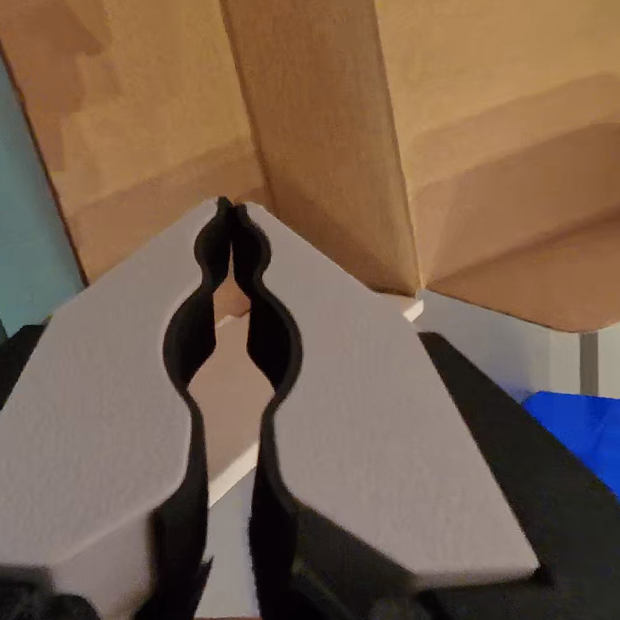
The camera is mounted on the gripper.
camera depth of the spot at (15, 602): 60 mm
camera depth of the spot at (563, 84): 198 mm
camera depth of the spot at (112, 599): 69 mm
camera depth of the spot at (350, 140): 191 mm
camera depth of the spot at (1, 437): 74 mm
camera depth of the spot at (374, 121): 182 mm
